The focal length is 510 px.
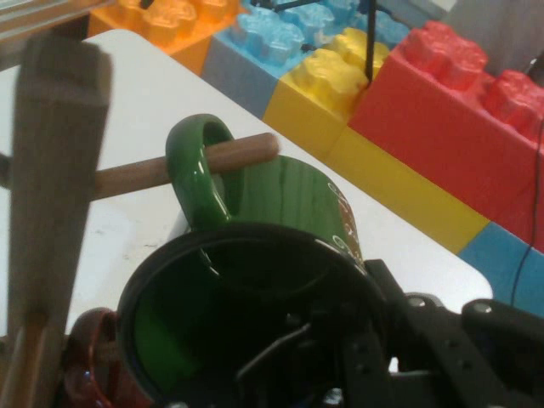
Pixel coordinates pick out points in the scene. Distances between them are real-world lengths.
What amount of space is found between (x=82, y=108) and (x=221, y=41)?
880 millimetres

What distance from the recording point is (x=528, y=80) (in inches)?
34.16

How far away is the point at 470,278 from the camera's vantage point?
2.061 feet

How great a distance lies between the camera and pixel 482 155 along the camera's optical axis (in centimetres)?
83.9

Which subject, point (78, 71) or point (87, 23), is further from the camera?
point (87, 23)

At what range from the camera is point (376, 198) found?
97.8 cm

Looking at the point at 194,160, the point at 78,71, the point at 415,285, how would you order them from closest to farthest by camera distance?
the point at 78,71 < the point at 194,160 < the point at 415,285

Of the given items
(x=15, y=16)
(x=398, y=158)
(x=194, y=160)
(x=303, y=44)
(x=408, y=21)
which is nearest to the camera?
(x=194, y=160)

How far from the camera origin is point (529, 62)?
0.917 m

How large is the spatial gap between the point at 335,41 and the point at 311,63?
0.424 ft

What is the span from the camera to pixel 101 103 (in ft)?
0.428

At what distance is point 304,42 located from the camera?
105.0cm

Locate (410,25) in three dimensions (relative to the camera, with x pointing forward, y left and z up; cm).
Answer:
(130.1, -34.4, 44.8)

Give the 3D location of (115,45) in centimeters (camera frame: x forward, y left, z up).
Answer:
(66.0, 20.1, 20.1)

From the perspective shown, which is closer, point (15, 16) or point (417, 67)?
point (15, 16)

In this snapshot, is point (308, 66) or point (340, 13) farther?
point (340, 13)

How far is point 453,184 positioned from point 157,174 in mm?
806

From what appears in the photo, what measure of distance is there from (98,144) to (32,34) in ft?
2.546

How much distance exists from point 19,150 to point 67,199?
0.84 inches

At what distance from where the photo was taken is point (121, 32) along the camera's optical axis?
0.683m

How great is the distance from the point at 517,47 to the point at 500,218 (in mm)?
305

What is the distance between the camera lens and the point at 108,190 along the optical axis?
0.540ft

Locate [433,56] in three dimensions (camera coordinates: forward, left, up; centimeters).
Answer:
(82.0, -25.5, 23.2)
